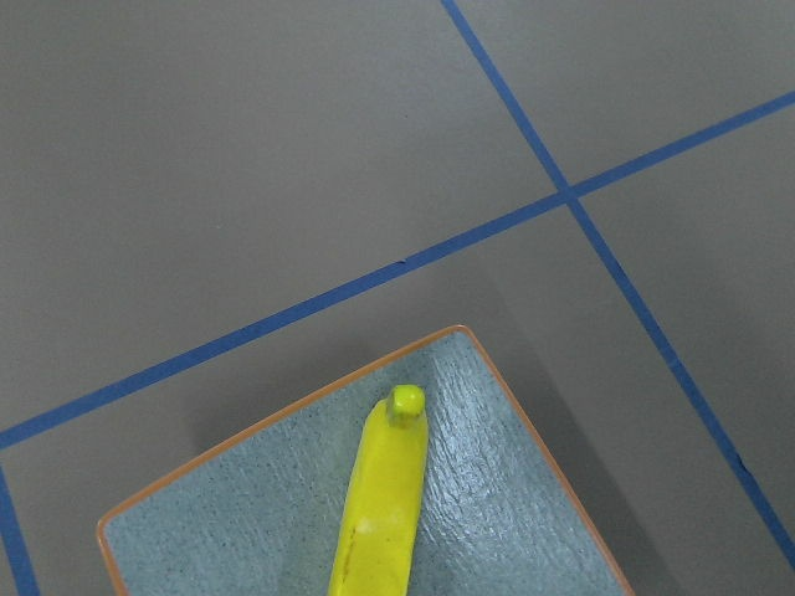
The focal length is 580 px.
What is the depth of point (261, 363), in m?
0.36
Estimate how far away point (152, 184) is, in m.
0.39
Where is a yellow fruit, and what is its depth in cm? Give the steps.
Position in the image: (385, 489)
Opposite edges: (349, 486), (420, 498)
Size in pixels = sqrt((420 - 349)^2 + (498 - 486)^2) = 72 px
Physical size: about 3.4 cm
Distance from the camera = focal length * physical size / size in pixels = 580 * 3.4 / 72 = 27.4 cm
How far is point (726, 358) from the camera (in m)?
0.40
